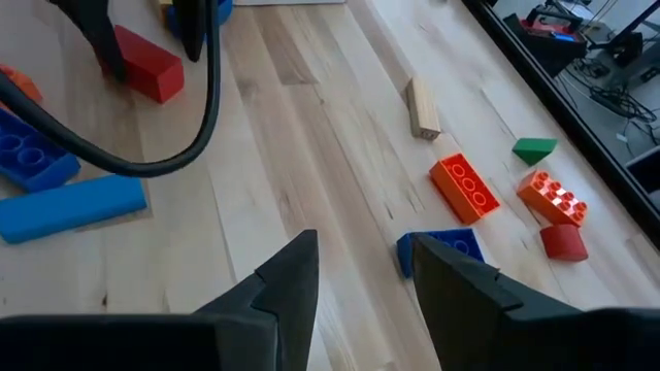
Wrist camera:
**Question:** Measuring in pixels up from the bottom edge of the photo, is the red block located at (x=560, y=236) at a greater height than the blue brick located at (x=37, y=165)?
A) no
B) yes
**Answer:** A

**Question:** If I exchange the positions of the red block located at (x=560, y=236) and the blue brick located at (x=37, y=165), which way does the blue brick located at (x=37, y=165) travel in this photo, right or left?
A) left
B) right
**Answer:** B

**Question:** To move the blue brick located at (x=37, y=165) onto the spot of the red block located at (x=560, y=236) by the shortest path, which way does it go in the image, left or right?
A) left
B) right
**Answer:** B

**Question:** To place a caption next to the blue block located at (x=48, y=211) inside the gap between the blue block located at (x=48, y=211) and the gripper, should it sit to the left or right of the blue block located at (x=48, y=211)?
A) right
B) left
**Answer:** A

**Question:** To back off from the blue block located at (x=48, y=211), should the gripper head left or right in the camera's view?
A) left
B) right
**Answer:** B

